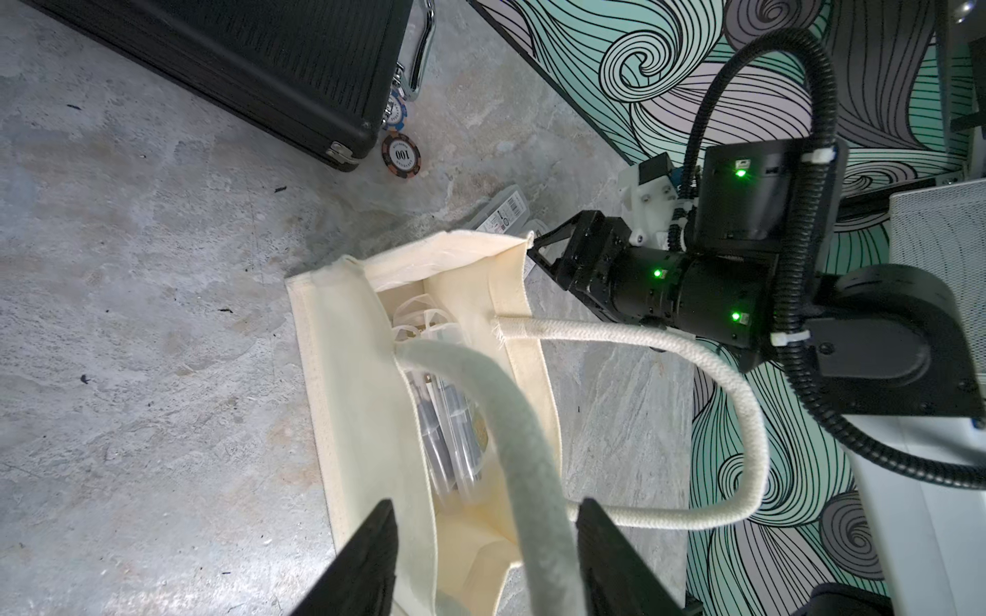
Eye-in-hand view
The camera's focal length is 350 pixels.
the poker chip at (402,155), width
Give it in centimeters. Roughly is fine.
Approximately 4 cm.
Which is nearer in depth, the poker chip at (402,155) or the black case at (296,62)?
The black case.
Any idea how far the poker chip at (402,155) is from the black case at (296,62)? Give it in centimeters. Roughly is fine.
Approximately 12 cm.
